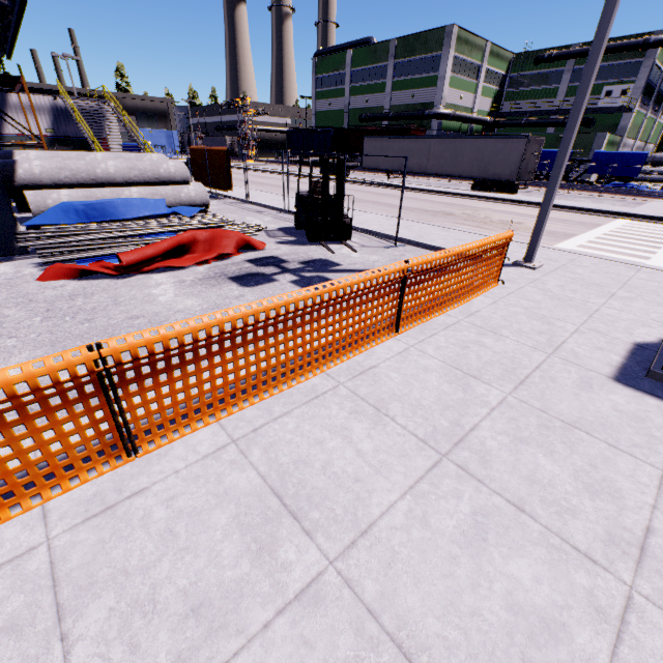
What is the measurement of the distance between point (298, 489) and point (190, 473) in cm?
84

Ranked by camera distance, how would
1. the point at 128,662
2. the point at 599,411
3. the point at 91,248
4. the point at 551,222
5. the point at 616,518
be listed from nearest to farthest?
the point at 128,662, the point at 616,518, the point at 599,411, the point at 91,248, the point at 551,222

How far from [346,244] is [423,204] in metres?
11.6

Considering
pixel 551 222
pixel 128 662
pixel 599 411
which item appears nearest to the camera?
pixel 128 662

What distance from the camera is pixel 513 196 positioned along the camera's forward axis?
70.9 feet

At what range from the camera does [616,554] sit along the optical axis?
2111 millimetres

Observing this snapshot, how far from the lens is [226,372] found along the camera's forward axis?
9.62 feet

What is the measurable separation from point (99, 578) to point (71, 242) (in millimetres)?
8491

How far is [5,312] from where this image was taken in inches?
200

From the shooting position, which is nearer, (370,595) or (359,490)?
(370,595)

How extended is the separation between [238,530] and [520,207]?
21777 mm

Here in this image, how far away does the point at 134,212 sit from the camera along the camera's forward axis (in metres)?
10.2

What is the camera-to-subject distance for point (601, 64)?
132ft

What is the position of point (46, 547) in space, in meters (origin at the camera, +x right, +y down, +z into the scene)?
(-1.75, 1.32, 2.03)

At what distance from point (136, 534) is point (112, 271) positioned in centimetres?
575

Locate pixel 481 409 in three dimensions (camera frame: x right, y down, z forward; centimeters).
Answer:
(148, 77, 328)

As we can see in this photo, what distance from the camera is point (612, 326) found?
16.5ft

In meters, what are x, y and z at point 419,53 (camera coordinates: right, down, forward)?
(10.66, -33.88, 40.38)

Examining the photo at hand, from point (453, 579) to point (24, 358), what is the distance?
502 cm

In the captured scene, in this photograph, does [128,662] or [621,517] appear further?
[621,517]

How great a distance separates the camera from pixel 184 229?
9.16 metres

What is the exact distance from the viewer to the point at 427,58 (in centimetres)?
3994
